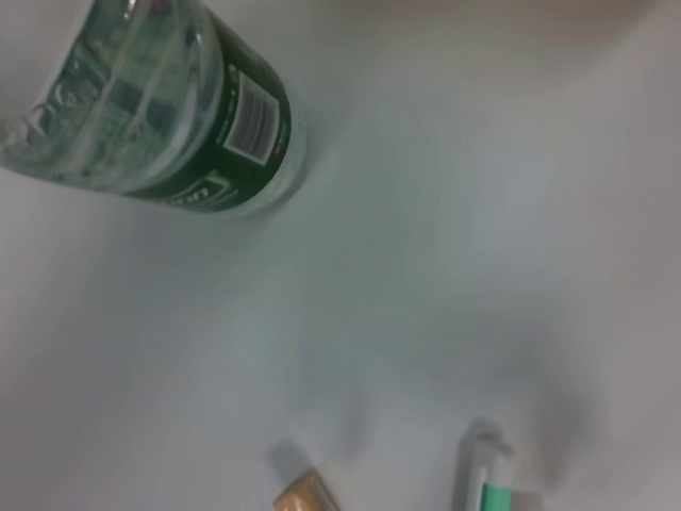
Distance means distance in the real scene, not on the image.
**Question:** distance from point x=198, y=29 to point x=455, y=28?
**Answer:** 112 millimeters.

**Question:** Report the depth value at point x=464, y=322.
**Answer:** 227 millimeters.

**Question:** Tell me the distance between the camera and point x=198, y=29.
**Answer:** 155 millimeters.

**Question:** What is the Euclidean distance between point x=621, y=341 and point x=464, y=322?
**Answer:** 51 millimeters.

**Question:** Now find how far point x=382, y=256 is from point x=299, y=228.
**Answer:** 34 millimeters.

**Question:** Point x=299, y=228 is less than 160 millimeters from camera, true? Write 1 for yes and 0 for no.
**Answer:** 0

